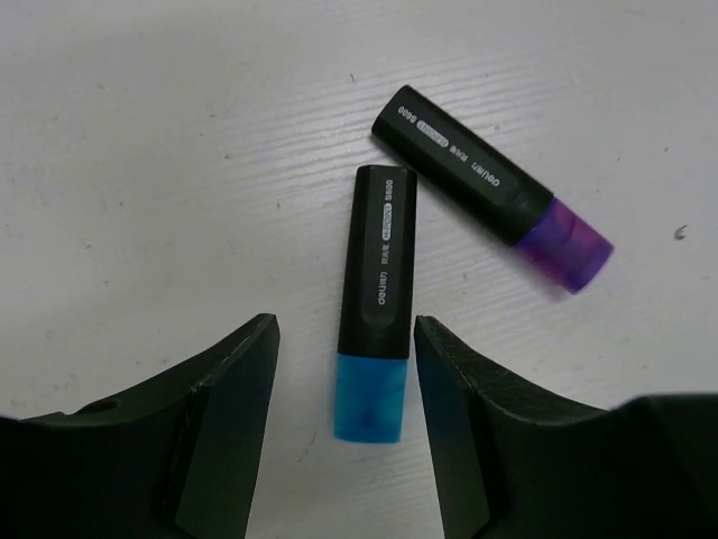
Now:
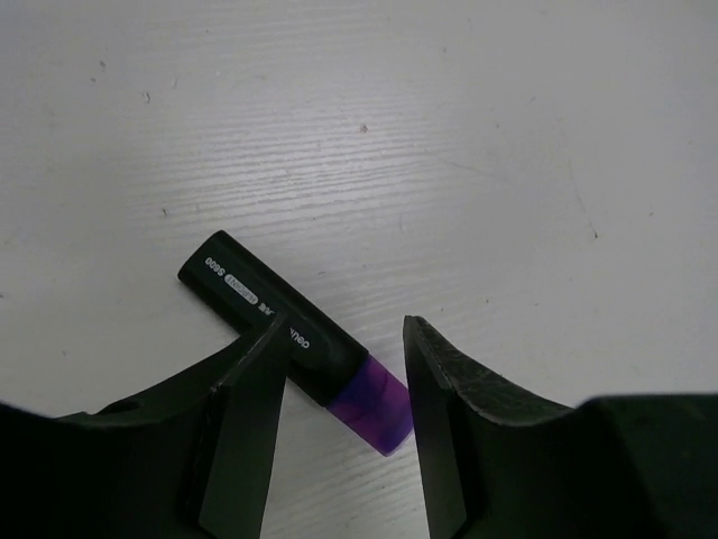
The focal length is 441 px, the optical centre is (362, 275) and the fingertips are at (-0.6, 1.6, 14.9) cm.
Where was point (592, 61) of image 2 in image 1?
out of view
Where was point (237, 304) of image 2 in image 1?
[430, 148]
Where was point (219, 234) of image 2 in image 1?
[405, 87]
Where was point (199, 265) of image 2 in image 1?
[392, 114]
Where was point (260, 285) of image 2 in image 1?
[449, 130]
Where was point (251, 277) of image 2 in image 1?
[440, 124]
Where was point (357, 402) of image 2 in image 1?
[540, 246]
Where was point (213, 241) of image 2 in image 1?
[402, 93]
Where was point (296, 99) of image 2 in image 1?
out of view
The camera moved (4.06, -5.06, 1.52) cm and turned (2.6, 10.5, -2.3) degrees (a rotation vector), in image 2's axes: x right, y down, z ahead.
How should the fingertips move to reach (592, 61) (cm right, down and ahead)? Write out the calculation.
Same point in image 1: out of view, so can't triangulate
Depth by eye ≈ 21.8 cm
Right of the camera ≈ 11.6 cm
Down from the camera ≈ -10.8 cm
Offset = (right, down, depth) - fingertips = (11.6, -10.8, 21.8) - (-0.6, 1.6, 14.9) = (12.2, -12.4, 6.9) cm
Is that point where the fingertips would close? no
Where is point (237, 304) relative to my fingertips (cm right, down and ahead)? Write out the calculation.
Same point in image 1: (430, 148)
Lens distortion: small
Corrected for the turn = (430, 148) rotated by (-2.6, -10.5, 2.3) degrees = (353, 172)
Shift in y = 172 - 304 = -132 px
Pixels from centre = 172 - 275 = -103 px
Depth = (focal length × move down - pixels from centre × move ahead) / shift = (441 × (-5.06) - (-103) × 1.52) / (-132) = (-2231.46 - (-156.56)) / (-132) = -2074.9 / (-132) = 15.7 cm
Right of the camera = (x - centre x) × depth / focal length = (237 - 362) × 15.7 / 441 = -4.5 cm
Down from the camera = (y - centre y) × depth / focal length = (304 - 275) × 15.7 / 441 = 1.0 cm
Offset = (right, down, depth) - fingertips = (-4.5, 1.0, 15.7) - (-0.6, 1.6, 14.9) = (-3.9, -0.6, 0.8) cm
Is that point where the fingertips would close? maybe
